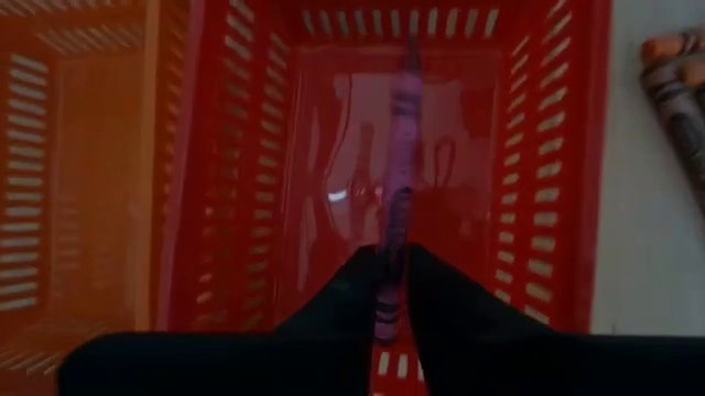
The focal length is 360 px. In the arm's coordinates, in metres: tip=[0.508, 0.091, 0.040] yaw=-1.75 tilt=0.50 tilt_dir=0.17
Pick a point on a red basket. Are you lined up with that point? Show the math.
Red basket: at (292, 67)
Spot straight below the gripper: (400, 255)
Error right in the image ≈ -0.043 m
Error up in the image ≈ 0.077 m
Image right, in the arm's axes = (cos(yaw), sin(yaw)) = (cos(-1.75), sin(-1.75)) = (-0.178, -0.984)
Image up, in the arm's axes = (-sin(yaw), cos(yaw)) = (0.984, -0.178)
Move = error right × image right + error up × image up = -0.043 × (-0.178, -0.984) + 0.077 × (0.984, -0.178) = (0.083, 0.029) m
New position = tip + move = (0.508, 0.091) + (0.083, 0.029) = (0.591, 0.120) m
Length of the move = √(0.083² + 0.029²) = 0.088 m
Lined up (within 0.02 m)? 0.088 ≥ 0.02, so no
